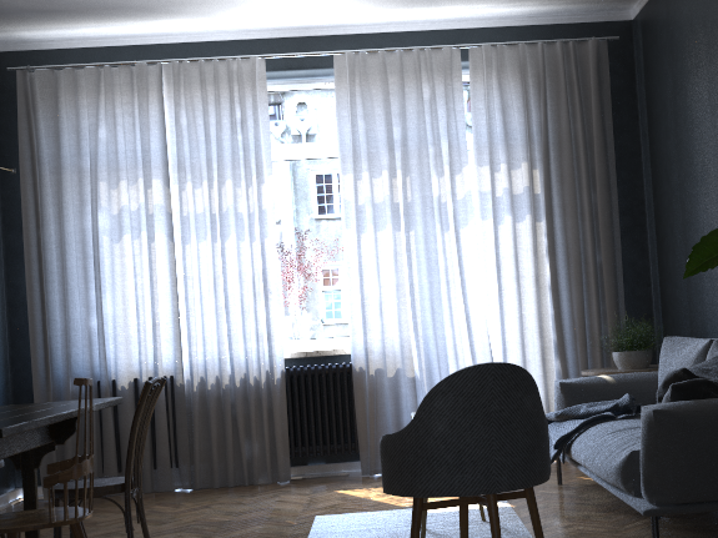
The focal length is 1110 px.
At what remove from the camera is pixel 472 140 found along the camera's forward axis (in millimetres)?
7326

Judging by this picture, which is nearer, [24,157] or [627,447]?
[627,447]

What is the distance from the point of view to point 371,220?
23.9ft

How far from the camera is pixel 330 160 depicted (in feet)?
25.3

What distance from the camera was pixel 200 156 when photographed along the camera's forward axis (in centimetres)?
734

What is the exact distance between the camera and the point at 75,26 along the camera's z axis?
7.28 m

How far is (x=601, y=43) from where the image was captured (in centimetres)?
731

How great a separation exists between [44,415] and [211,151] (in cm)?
345

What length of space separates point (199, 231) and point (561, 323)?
2.43m

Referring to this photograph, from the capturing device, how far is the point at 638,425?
505 centimetres

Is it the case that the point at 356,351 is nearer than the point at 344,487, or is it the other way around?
the point at 344,487

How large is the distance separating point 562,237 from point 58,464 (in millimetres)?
4010

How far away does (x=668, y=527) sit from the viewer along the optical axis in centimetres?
470

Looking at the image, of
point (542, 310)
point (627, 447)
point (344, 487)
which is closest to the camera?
point (627, 447)

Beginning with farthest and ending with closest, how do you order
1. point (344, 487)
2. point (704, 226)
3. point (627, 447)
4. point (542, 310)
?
point (542, 310), point (344, 487), point (704, 226), point (627, 447)

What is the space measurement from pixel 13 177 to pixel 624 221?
13.4ft

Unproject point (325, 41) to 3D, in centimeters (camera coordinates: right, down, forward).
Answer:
(-22, -153, 754)

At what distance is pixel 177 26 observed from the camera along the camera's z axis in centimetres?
738

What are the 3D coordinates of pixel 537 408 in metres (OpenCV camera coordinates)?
(0.64, 0.50, 3.90)

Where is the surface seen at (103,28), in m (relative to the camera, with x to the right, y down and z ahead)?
(-1.63, -1.54, 7.33)

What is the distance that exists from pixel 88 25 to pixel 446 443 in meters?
4.55

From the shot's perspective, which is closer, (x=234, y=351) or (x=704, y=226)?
(x=704, y=226)

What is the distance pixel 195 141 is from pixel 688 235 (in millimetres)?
3188
